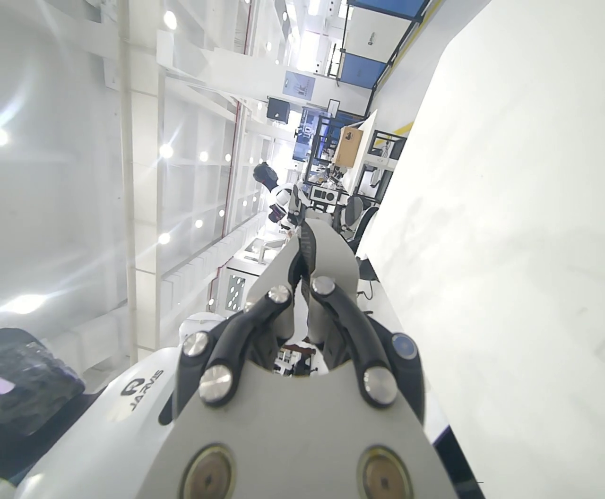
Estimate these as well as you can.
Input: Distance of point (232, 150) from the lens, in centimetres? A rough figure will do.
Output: 533 centimetres
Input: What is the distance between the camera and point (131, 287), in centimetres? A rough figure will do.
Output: 380 centimetres
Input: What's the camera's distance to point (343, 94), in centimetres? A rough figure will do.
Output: 474 centimetres
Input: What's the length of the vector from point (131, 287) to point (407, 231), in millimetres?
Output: 4825 millimetres
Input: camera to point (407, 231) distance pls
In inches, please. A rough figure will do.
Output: 19 inches
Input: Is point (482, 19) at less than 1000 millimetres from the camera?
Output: Yes
